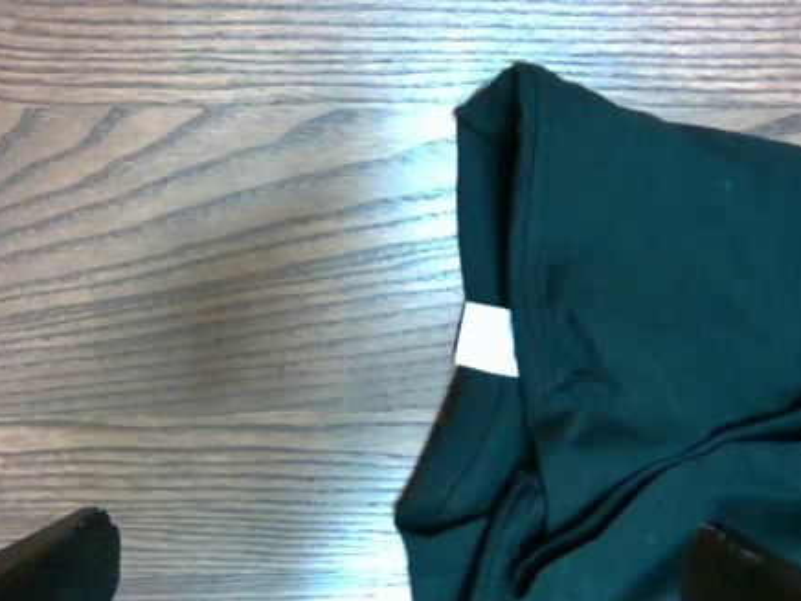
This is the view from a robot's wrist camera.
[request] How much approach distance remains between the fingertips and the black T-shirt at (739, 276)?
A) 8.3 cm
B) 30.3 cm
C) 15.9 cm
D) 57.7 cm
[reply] C)
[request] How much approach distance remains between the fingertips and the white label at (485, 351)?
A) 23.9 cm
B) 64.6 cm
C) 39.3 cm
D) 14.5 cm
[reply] D)
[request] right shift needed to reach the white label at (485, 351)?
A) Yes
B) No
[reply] A)
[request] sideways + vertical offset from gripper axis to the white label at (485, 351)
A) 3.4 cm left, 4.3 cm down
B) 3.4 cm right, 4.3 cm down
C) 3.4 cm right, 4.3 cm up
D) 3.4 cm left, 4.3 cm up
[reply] B)
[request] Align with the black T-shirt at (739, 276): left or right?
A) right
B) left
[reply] A)
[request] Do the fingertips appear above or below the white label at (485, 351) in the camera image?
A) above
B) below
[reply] B)
